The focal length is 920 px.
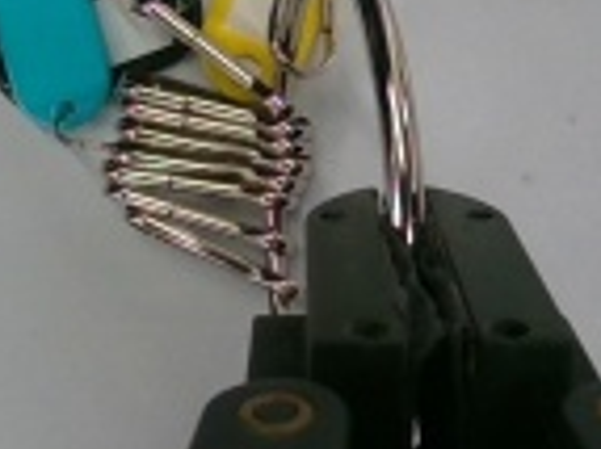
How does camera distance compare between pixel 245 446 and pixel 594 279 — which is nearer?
pixel 245 446

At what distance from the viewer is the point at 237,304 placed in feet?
0.60

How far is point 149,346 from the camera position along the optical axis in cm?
19.0

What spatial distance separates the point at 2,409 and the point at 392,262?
13.1 centimetres

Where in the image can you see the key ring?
(388, 65)

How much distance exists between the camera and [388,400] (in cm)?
7.8

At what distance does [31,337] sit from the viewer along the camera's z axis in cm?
19.7

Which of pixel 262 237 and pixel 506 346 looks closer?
pixel 506 346

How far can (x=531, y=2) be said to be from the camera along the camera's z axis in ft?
0.55

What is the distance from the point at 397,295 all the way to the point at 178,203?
0.10 m

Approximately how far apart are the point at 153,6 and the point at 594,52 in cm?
8.5

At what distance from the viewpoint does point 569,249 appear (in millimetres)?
167

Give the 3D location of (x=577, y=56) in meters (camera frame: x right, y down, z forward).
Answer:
(0.051, -0.031, 0.166)

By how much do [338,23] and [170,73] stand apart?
36 millimetres

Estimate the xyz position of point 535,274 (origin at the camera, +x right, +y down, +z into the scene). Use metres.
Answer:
(0.023, 0.005, 0.088)

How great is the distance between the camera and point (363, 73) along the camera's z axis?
0.17 metres

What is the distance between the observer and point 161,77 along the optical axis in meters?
0.18

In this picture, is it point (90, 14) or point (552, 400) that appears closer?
point (552, 400)
